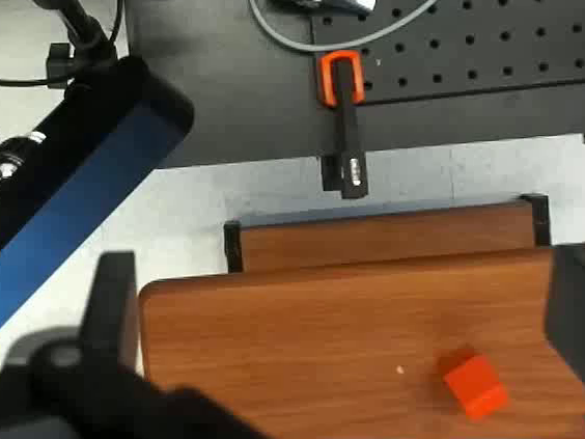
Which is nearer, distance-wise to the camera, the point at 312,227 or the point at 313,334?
the point at 313,334

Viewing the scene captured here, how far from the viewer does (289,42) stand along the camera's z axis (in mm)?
574

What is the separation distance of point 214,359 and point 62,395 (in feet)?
1.637

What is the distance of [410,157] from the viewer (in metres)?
1.339

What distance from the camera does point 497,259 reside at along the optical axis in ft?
1.968

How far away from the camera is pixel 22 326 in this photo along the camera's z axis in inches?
53.67

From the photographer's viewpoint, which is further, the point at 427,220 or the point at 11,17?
the point at 11,17

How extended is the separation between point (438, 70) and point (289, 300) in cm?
20.8

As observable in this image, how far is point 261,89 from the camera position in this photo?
0.591 m

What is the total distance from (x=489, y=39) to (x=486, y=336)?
8.80 inches

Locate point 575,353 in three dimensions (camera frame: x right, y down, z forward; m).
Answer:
(0.056, 0.026, 0.159)

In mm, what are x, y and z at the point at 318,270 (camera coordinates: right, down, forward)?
(20, 39, 598)

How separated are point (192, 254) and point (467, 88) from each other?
0.843 m

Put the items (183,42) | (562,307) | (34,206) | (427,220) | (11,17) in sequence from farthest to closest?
1. (11,17)
2. (427,220)
3. (183,42)
4. (34,206)
5. (562,307)

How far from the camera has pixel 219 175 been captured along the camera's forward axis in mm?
1339

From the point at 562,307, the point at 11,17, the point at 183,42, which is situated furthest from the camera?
the point at 11,17

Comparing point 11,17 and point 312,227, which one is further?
point 11,17

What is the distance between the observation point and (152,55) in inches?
22.98

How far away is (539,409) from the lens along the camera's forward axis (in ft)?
1.976

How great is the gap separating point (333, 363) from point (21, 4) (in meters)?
0.984

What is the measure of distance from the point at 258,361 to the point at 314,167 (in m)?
0.775

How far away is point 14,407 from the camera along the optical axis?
0.356 feet

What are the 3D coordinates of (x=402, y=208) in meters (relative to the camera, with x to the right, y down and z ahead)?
(0.189, -0.021, 1.344)
